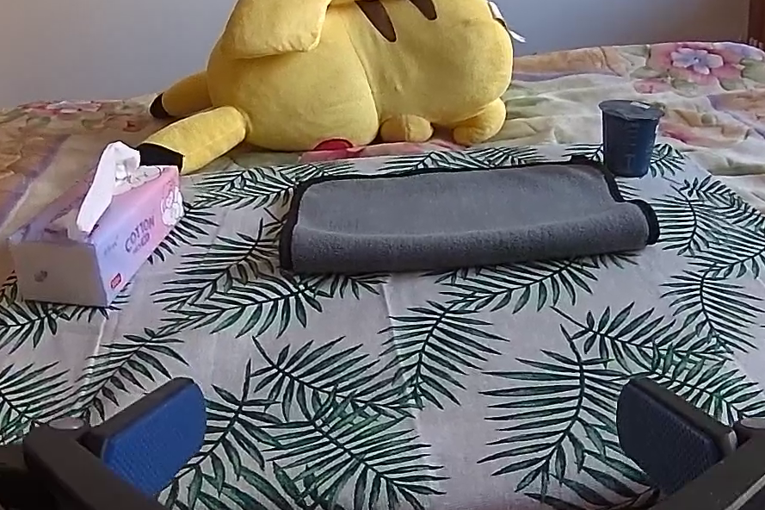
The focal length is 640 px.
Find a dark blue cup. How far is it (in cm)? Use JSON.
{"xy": [626, 138], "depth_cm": 61.1}
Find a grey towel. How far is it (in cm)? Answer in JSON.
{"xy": [460, 220], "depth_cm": 51.7}
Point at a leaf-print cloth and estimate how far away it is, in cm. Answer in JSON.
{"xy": [410, 353], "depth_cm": 38.6}
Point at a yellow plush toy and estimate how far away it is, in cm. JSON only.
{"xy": [358, 61], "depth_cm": 75.1}
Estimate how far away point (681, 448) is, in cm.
10.4
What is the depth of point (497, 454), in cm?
30.3
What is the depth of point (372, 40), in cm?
75.6
